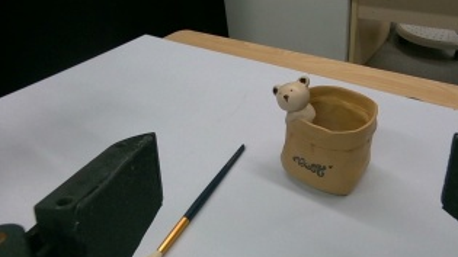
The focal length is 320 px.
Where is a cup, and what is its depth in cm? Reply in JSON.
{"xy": [330, 141], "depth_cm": 25.0}
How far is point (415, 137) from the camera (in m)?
0.34
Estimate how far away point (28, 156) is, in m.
0.38
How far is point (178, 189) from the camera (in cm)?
31.3
